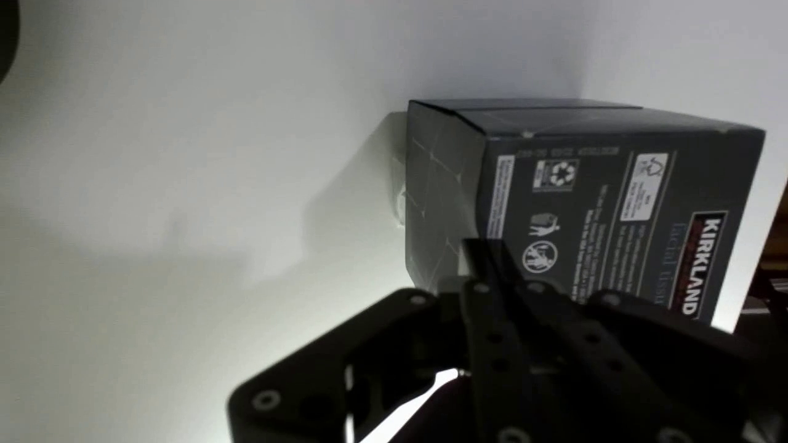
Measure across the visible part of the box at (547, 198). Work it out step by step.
Actual span ≈ 16.7 cm
Edge pixels: (405, 180), (739, 223)
Span in the image = √((739 - 405)² + (223 - 180)²) = 337 px
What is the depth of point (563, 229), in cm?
17.5
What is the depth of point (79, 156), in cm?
31.0
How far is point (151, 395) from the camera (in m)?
0.42
